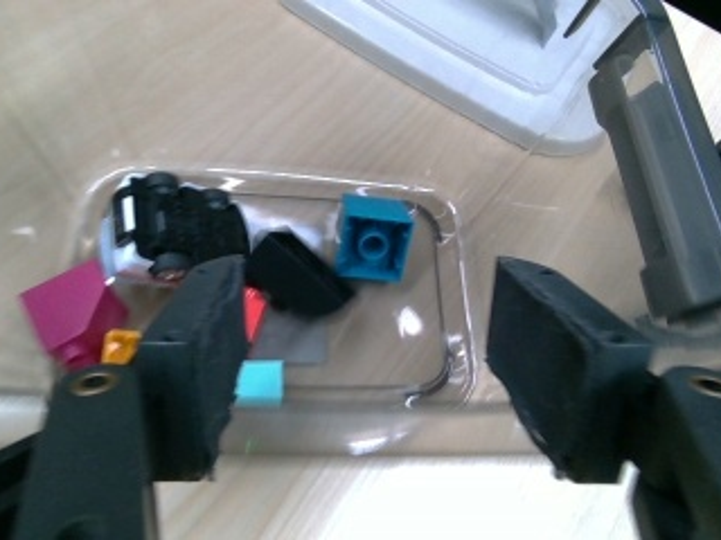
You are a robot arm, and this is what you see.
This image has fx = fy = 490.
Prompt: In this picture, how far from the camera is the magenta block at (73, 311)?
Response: It's roughly 18.1 centimetres from the lens.

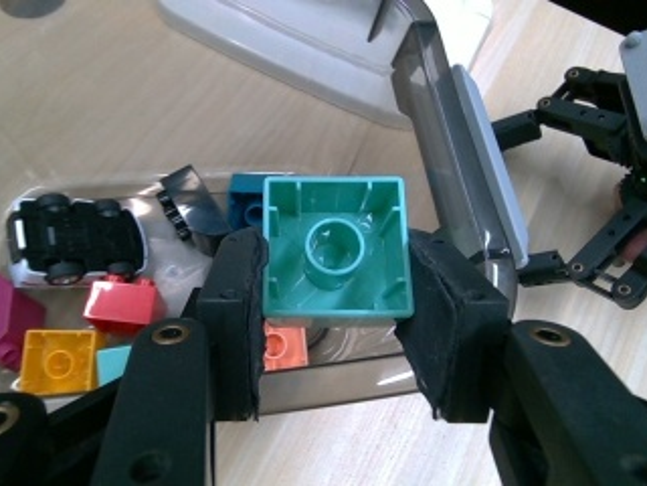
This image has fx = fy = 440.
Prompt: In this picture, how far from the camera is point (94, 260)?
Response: It's roughly 20.4 centimetres from the lens.

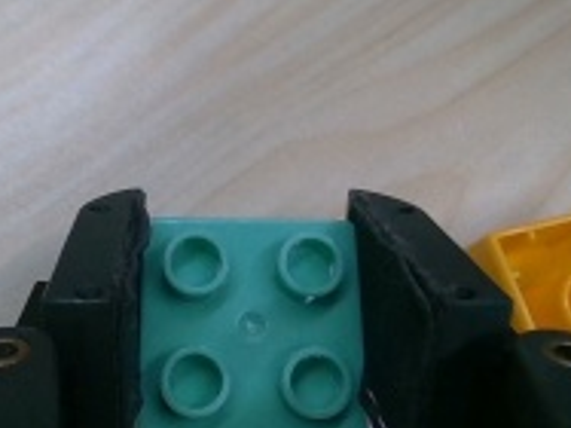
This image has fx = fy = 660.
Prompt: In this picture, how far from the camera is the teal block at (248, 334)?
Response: It's roughly 8.9 centimetres from the lens.

